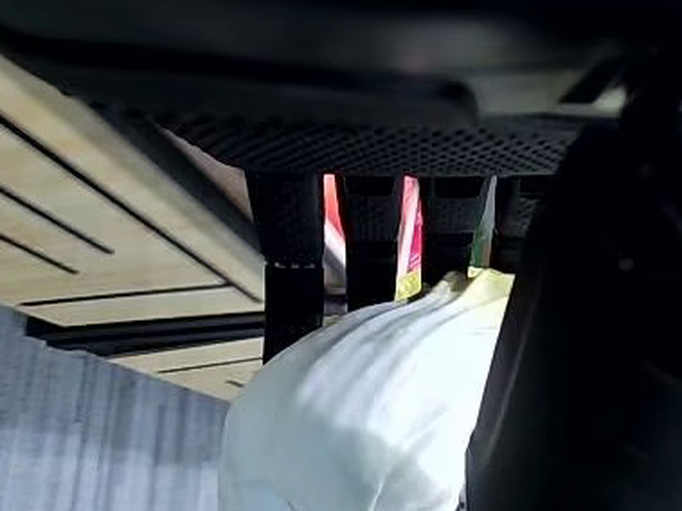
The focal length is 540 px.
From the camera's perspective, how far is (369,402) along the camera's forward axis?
9.9 centimetres

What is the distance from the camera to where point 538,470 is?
0.168ft

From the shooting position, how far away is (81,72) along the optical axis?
6.2 cm

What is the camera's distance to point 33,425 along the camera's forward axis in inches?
39.50

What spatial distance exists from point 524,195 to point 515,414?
67 mm

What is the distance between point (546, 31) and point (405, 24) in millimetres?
12

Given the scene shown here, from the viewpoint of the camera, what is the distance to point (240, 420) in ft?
0.351

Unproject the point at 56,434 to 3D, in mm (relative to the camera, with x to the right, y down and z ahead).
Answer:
(-513, 330, 1045)

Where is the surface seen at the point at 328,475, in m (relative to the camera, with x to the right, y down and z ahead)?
(-0.002, 0.038, 0.091)

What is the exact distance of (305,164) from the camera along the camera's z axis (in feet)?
0.299

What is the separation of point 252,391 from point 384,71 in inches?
2.92

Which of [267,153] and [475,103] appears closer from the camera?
[475,103]

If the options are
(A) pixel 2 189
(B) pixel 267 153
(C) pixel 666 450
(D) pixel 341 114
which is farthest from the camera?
(A) pixel 2 189

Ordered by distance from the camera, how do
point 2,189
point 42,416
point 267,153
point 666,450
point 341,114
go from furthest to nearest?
point 42,416
point 2,189
point 267,153
point 341,114
point 666,450

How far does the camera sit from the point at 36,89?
1.562 feet

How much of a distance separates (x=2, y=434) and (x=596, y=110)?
110.6 cm

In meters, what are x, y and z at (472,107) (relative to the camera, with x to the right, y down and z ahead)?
(0.014, -0.015, 0.056)

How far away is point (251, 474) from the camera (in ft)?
0.324

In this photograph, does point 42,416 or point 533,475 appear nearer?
point 533,475

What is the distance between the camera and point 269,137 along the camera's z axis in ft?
0.262

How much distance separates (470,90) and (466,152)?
1.06 inches

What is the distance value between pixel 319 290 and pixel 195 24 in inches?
3.43
